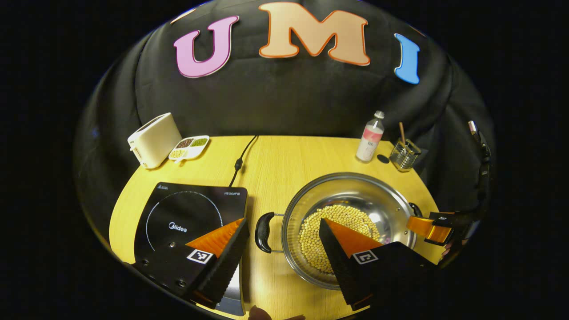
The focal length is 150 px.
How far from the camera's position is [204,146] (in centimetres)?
45.9

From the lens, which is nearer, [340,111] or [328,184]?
[328,184]

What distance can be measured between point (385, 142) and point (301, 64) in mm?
507

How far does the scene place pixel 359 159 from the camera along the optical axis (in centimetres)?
41.5

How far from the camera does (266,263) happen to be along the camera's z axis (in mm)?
194

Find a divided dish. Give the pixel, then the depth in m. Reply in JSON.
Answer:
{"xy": [189, 148], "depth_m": 0.448}

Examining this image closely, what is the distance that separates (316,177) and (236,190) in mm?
209

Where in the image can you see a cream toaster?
(153, 140)

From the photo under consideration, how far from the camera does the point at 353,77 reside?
13.72 inches

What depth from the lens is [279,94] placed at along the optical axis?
413 mm

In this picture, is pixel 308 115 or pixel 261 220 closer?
pixel 261 220

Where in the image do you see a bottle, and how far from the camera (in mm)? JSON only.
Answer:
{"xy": [370, 138], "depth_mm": 350}

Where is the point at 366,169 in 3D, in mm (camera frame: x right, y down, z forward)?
(258, 22, 393)

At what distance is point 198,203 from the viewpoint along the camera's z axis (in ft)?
0.781

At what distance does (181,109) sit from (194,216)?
0.496m

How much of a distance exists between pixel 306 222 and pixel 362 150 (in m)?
0.298

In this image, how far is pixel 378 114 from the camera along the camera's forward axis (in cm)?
30.8

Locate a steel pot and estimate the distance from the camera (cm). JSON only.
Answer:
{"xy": [351, 188], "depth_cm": 27.3}

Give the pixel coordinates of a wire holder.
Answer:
[404, 154]

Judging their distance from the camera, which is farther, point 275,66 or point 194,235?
point 275,66

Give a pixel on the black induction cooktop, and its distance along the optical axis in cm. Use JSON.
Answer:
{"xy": [191, 213], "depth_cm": 21.8}

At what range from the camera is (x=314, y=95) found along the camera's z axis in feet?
1.349

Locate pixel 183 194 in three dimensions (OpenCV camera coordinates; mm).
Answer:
(-223, 79, 250)
